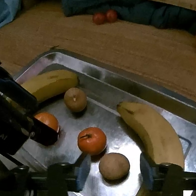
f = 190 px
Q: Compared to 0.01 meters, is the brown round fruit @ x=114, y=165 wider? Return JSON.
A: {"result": true}
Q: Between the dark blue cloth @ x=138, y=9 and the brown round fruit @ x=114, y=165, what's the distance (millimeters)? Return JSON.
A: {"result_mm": 284}
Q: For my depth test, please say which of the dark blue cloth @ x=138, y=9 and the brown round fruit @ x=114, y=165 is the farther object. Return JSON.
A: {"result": "dark blue cloth"}
